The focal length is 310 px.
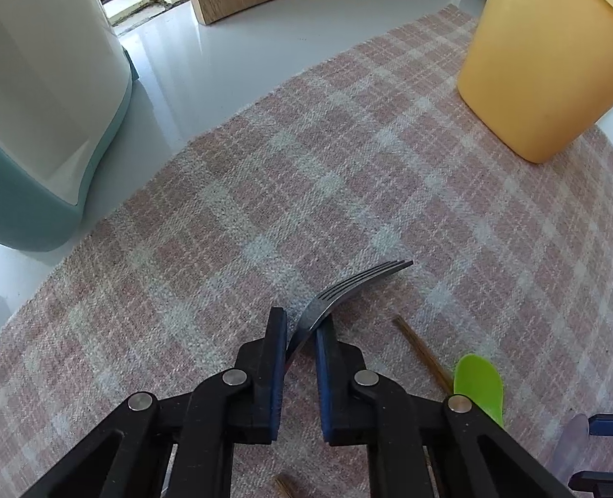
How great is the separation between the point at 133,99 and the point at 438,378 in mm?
248

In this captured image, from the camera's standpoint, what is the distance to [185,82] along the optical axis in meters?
0.175

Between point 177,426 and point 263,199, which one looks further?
point 263,199

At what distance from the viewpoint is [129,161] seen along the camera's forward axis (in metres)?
0.152

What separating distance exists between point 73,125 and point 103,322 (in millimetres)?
100

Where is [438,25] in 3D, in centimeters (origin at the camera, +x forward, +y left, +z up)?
(21.4, -12.9, 21.3)

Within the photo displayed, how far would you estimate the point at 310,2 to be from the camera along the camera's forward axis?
220mm

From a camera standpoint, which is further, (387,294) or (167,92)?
(167,92)

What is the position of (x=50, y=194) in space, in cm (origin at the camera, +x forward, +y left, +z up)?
(8.6, 9.9, 2.1)

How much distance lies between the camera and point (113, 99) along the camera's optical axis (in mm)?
138

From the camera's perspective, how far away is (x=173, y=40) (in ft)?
0.638

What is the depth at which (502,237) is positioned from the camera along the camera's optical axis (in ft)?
0.477

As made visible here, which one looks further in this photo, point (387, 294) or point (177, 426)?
point (387, 294)

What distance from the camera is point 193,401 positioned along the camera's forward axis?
0.067 metres

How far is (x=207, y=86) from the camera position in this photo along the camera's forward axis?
17.3 centimetres

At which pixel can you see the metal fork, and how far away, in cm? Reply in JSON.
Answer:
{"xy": [349, 287], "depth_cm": 12.7}

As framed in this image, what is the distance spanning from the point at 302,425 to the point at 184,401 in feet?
0.200

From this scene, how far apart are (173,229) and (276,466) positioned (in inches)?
4.69
